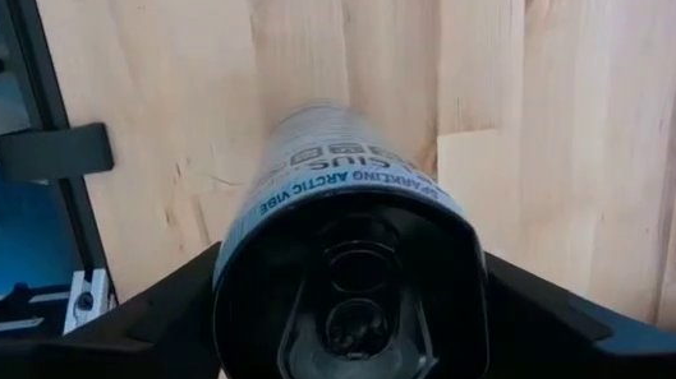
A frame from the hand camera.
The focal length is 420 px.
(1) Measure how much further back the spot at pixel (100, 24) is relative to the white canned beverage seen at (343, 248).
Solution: About 0.113m.
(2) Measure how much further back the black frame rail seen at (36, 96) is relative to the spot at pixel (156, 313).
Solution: About 0.131m.
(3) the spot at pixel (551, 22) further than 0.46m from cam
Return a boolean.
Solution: False
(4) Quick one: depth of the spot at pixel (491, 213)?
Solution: About 0.240m.
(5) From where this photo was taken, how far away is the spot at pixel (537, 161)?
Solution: About 0.233m.
